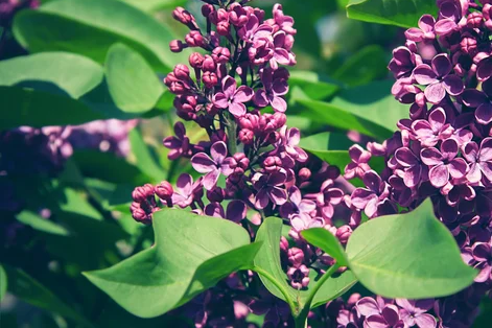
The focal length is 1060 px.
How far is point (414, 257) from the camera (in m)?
0.323
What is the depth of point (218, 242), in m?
0.347
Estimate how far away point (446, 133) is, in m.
0.355
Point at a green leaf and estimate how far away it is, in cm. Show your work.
Pixel: (177, 263)
Edges: (108, 293), (246, 232)
Apparent span = sqrt((246 - 108)^2 + (293 - 232)^2) = 151 px
Actual span: about 4.7 cm
Distance from the camera = focal length * actual span / apparent span = 1060 * 4.7 / 151 = 33.0 cm
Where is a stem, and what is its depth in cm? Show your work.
Pixel: (279, 287)
Edges: (259, 267), (297, 313)
Apparent span = sqrt((297 - 259)^2 + (313 - 267)^2) = 60 px
Actual span: about 2.0 cm
Distance from the camera = focal length * actual span / apparent span = 1060 * 2.0 / 60 = 35.3 cm
